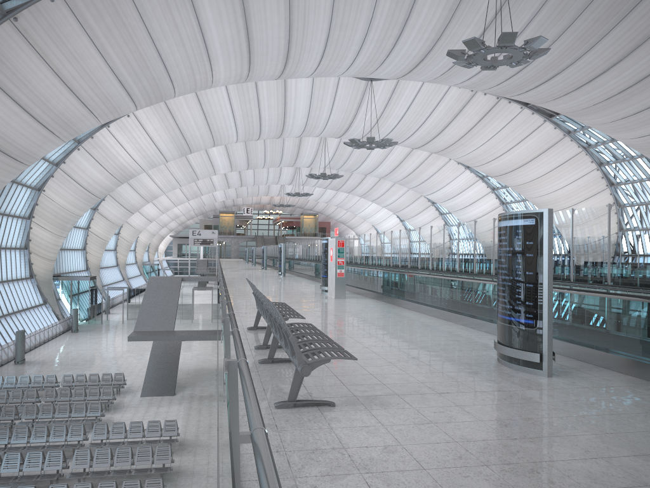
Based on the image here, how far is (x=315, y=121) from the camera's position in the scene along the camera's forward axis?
46.3 m

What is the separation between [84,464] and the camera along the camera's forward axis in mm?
15790

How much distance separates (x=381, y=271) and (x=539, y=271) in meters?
10.2

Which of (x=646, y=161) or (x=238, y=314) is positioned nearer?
(x=238, y=314)

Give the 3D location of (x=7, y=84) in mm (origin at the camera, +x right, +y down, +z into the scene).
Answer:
(-13219, -6643, 23422)

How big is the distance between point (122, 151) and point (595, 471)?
43.1 meters

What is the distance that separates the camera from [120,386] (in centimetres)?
2465

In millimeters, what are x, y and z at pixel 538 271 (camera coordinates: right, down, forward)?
(2414, 305, 6363)

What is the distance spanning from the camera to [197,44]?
26.0 metres

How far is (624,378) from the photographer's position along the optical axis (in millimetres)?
6261

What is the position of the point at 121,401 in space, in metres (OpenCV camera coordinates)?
(-8.59, 6.64, 23.78)

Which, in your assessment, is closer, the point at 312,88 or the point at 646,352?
the point at 646,352

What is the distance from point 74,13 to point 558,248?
67.8 ft

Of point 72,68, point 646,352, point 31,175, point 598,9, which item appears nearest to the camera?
point 646,352

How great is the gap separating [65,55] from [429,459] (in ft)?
81.5

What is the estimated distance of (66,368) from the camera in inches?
1188

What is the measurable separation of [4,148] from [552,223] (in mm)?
26373

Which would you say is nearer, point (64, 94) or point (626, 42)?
point (64, 94)

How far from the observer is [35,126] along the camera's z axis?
25.9 m

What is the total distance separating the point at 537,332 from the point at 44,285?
45.2 metres

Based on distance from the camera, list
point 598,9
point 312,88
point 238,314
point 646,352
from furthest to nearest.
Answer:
point 312,88
point 598,9
point 238,314
point 646,352

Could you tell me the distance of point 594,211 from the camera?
952 cm

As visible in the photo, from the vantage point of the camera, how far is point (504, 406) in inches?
198
